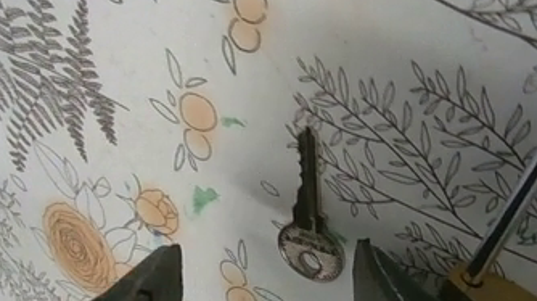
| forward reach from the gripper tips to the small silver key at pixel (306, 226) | 14 millimetres |
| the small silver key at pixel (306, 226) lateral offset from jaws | 10 millimetres to the right |
